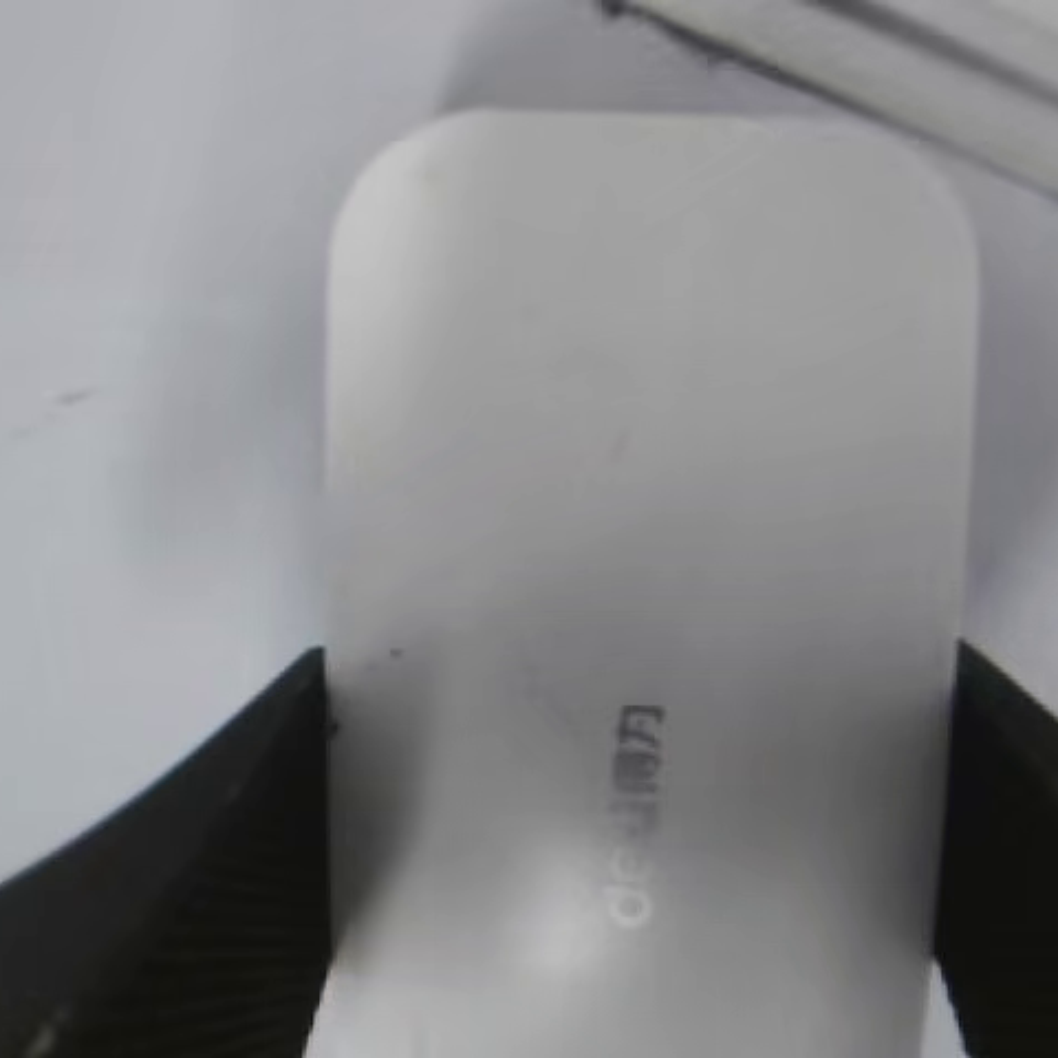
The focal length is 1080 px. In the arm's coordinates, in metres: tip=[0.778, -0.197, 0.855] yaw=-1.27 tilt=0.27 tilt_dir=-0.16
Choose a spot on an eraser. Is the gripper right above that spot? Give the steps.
Eraser: at (649, 554)
Where the gripper would land: (631, 715)
Error right in the picture: about 0.000 m
Error up in the picture: about 0.022 m
Picture right, in the arm's axes = (cos(yaw), sin(yaw)) = (cos(-1.27), sin(-1.27)) = (0.296, -0.955)
Picture up, in the arm's axes = (-sin(yaw), cos(yaw)) = (0.955, 0.296)
Move = error right * picture right + error up * picture up = 0.000 * (0.296, -0.955) + 0.022 * (0.955, 0.296) = (0.021, 0.007) m
Goal = tip + move = (0.778, -0.197) + (0.021, 0.007) = (0.799, -0.190) m
Length of the move = sqrt(0.021^2 + 0.007^2) = 0.022 m
Lined up (within 0.02 m)? 0.022 >= 0.02, so no
